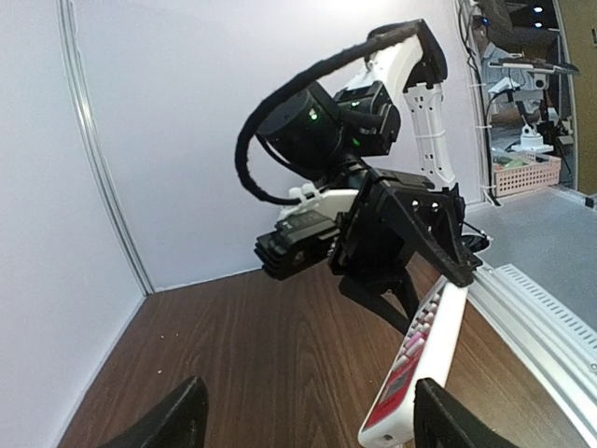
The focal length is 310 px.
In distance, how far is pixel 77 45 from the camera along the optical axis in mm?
597

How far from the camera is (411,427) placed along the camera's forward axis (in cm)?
11.0

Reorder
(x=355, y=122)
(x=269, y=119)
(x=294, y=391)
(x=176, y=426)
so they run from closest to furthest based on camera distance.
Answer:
(x=176, y=426)
(x=269, y=119)
(x=355, y=122)
(x=294, y=391)

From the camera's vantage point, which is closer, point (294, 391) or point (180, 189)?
point (294, 391)

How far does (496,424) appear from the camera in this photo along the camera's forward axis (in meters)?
0.254

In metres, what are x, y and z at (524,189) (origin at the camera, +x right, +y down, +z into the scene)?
(0.653, -0.133, 0.781)

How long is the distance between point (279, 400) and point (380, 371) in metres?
0.139

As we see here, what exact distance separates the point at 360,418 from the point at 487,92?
0.807 meters

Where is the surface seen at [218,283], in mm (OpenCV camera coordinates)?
(-219, 124, 753)

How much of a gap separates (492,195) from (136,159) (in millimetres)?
983

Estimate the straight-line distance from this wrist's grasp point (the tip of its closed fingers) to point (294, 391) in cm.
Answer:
33.4

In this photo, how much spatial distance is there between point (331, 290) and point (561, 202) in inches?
27.02

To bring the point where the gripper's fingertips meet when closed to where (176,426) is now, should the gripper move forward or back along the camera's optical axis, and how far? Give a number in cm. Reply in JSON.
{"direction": "back", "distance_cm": 2.1}

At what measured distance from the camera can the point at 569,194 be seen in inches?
27.28

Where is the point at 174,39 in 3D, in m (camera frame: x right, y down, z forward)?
(-0.326, -0.477, 0.628)

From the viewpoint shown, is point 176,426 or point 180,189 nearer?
point 176,426

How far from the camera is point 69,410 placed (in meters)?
0.385

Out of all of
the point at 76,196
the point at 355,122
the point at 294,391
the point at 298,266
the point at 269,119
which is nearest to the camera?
the point at 298,266

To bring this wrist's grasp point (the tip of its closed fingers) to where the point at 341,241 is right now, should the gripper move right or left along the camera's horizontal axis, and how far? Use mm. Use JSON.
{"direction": "right", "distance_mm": 27}

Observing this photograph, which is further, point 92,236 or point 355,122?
point 92,236

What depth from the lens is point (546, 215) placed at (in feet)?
2.064

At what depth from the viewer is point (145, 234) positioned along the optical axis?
31.28 inches

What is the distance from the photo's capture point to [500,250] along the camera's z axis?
561mm

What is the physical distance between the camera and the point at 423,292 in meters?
0.513

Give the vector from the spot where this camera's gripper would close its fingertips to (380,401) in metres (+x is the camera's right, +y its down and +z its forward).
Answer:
(0.036, 0.033, 0.048)

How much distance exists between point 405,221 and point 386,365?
10.74 inches

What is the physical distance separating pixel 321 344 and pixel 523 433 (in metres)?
0.314
